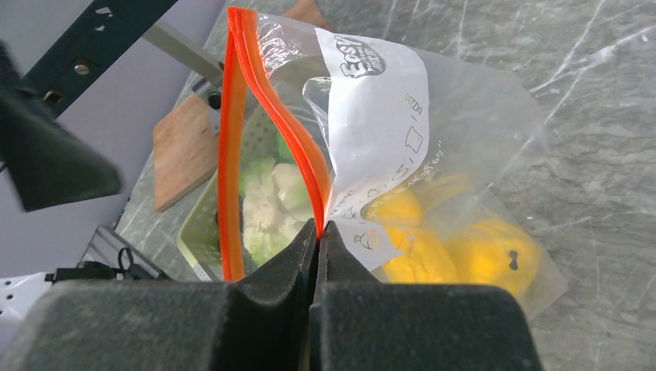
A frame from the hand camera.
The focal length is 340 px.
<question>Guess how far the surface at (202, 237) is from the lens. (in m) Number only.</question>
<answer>0.463</answer>
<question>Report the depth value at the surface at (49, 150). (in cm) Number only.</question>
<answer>17.1</answer>
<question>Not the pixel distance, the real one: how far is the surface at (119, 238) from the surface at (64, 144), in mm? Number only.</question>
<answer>605</answer>
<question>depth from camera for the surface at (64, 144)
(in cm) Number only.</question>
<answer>16.8</answer>
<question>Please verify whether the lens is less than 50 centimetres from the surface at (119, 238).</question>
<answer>No.</answer>
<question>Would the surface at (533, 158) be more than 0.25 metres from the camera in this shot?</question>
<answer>Yes.</answer>
